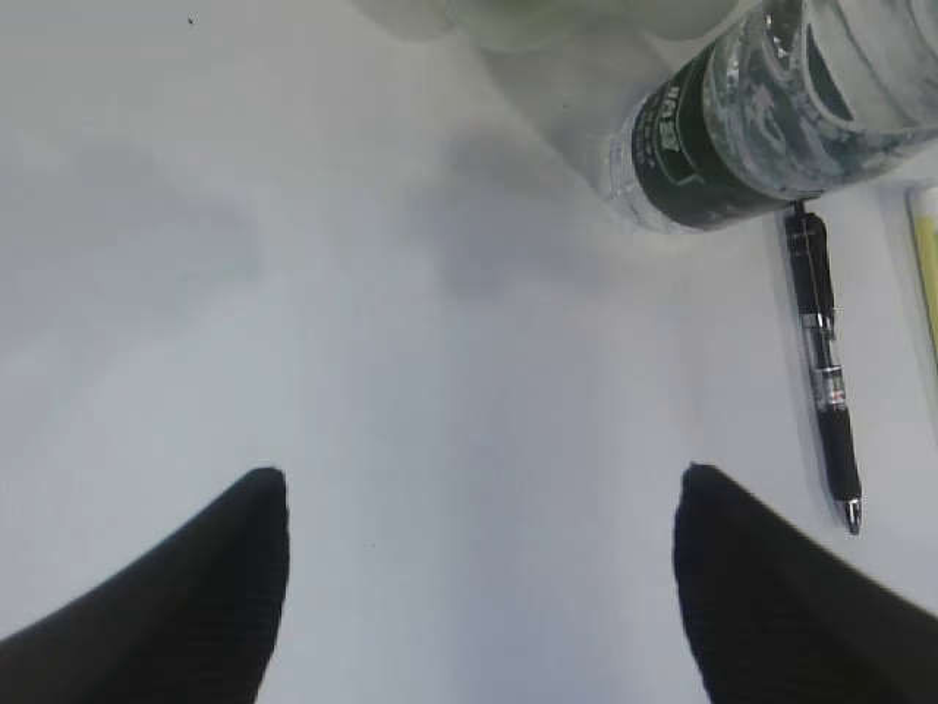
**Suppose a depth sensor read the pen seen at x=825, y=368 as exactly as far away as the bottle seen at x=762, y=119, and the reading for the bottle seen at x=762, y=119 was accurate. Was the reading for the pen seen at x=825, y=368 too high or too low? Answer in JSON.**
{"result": "too low"}

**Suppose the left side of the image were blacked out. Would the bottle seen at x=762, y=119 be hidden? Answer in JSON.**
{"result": "no"}

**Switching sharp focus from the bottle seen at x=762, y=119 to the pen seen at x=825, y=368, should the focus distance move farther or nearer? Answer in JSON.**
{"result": "farther"}

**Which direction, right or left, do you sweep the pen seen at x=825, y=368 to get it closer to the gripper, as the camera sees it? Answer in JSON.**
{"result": "left"}

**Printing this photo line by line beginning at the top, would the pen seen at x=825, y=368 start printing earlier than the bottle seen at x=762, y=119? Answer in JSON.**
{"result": "no"}

